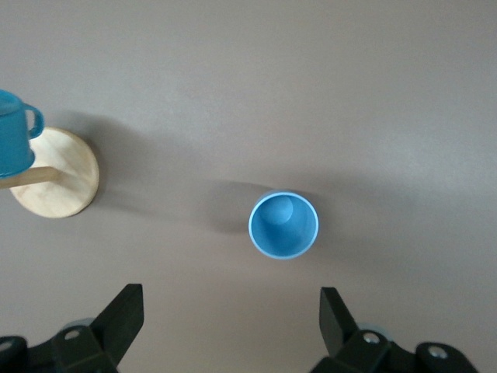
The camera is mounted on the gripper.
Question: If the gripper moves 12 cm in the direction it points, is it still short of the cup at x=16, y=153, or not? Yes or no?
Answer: Yes

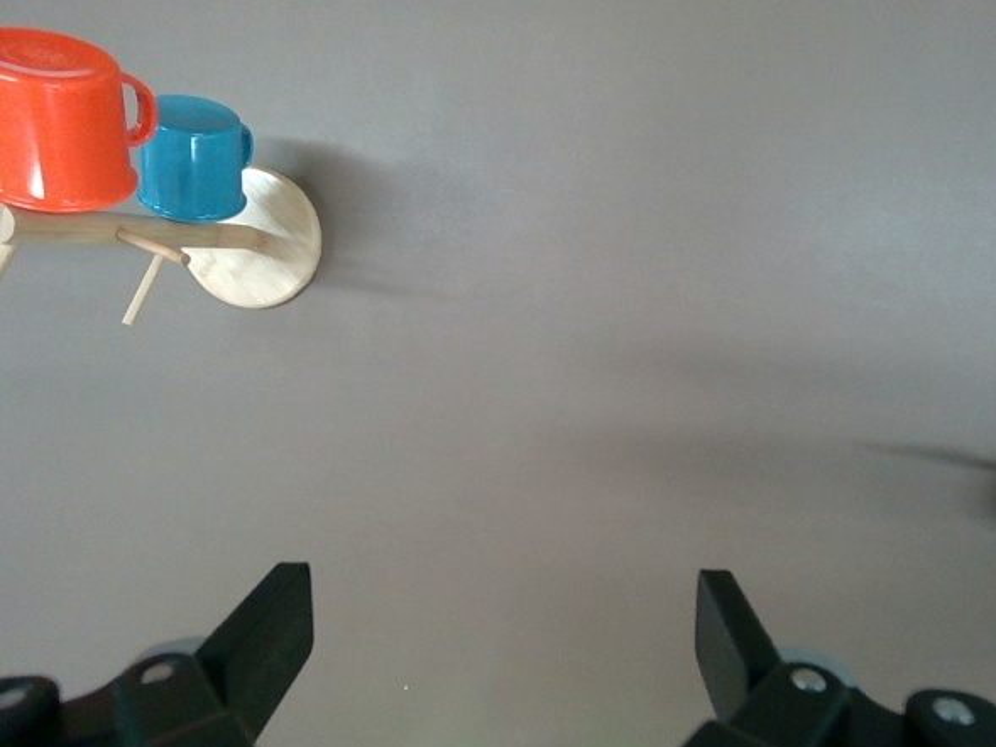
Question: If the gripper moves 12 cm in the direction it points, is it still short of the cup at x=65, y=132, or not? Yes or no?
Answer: Yes

